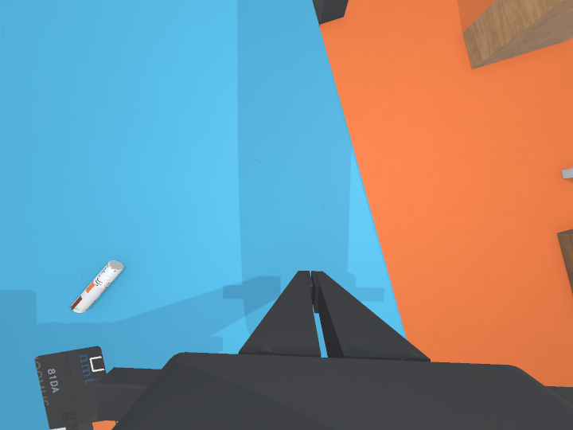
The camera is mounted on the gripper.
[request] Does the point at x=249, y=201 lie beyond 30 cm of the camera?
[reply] no
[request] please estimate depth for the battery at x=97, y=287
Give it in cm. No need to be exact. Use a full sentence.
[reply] The camera is separated from the battery at x=97, y=287 by 15 cm.
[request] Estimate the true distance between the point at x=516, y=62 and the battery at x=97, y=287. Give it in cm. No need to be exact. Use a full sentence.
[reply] As the crow flies, the point at x=516, y=62 to the battery at x=97, y=287 is 153 cm.
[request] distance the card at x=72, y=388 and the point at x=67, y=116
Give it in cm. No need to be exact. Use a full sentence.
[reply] A straight line from the card at x=72, y=388 to the point at x=67, y=116 would be 21 cm long.
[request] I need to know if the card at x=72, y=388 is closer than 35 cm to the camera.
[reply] yes
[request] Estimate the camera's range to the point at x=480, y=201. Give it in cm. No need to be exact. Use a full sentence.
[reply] The estimated depth of the point at x=480, y=201 from the camera is 92 cm.
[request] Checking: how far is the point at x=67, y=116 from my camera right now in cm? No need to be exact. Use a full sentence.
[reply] Along the camera's viewing axis, the point at x=67, y=116 is 16 cm out.
